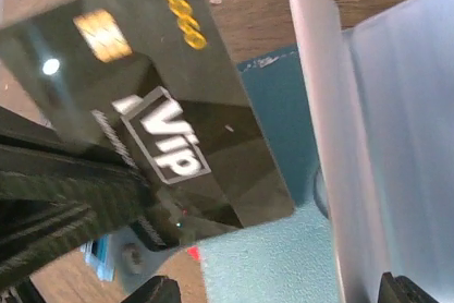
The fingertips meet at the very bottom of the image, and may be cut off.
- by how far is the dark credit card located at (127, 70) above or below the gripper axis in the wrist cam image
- Up: 0.044m
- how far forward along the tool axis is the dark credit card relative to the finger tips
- About 0.032m
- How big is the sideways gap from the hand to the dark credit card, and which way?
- Left: 0.038m
